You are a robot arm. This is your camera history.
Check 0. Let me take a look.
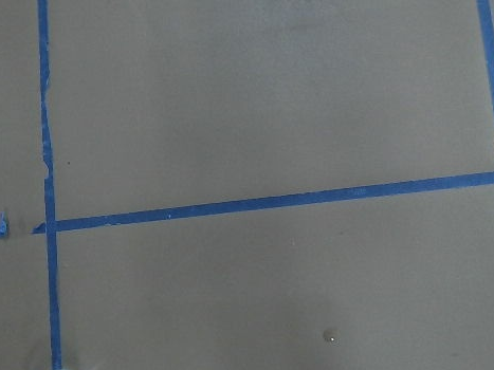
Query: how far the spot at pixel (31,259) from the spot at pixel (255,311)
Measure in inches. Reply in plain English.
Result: In the real scene, the spot at pixel (31,259) and the spot at pixel (255,311) are separated by 8.3 inches, point to point.
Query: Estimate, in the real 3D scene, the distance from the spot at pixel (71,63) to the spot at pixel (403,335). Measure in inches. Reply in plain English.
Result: The vector from the spot at pixel (71,63) to the spot at pixel (403,335) has a length of 15.2 inches.
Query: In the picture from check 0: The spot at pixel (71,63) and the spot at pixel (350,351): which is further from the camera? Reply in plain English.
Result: Looking at the spot at pixel (71,63) and the spot at pixel (350,351), the one further back is the spot at pixel (71,63).
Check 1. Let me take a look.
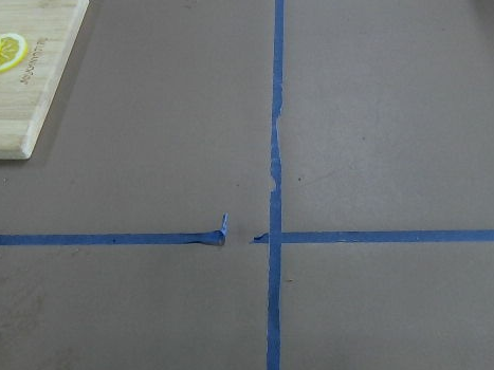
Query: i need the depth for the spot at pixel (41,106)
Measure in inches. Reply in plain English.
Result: The camera sees the spot at pixel (41,106) at a depth of 19.3 inches.
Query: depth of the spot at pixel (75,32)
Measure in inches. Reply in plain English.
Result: The spot at pixel (75,32) is at a depth of 22.0 inches.
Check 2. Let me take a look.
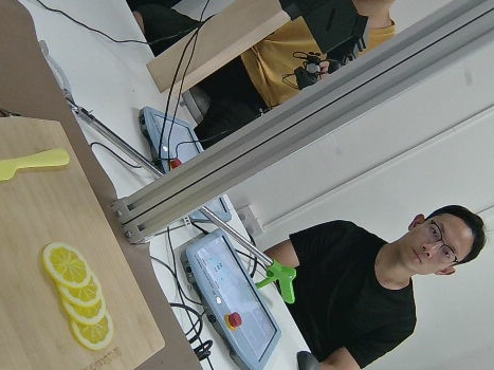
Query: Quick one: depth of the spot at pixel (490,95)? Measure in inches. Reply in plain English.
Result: The spot at pixel (490,95) has a depth from the camera of 89.0 inches.
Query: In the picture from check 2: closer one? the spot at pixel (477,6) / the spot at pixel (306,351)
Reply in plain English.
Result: In the depth comparison of the spot at pixel (477,6) and the spot at pixel (306,351), the closer one is the spot at pixel (477,6).
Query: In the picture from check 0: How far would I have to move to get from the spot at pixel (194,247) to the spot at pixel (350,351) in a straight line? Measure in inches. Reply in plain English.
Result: Measured point to point, the spot at pixel (194,247) and the spot at pixel (350,351) are 6.2 inches apart.
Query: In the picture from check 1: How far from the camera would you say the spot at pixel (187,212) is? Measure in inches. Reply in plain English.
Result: The picture puts the spot at pixel (187,212) at a depth of 16.7 inches.
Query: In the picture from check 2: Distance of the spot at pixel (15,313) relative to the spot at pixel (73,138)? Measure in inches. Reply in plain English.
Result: The estimated distance from the spot at pixel (15,313) to the spot at pixel (73,138) is 11.9 inches.
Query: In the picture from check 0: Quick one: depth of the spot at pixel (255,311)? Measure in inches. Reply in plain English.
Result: The spot at pixel (255,311) appears at a camera distance of 16.4 inches.
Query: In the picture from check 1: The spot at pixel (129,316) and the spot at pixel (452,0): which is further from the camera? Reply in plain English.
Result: From the camera's viewpoint, the farther of the spot at pixel (129,316) and the spot at pixel (452,0) is the spot at pixel (452,0).
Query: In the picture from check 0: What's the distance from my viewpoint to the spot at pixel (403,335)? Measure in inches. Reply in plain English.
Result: Along the camera's viewing axis, the spot at pixel (403,335) is 15.6 inches out.
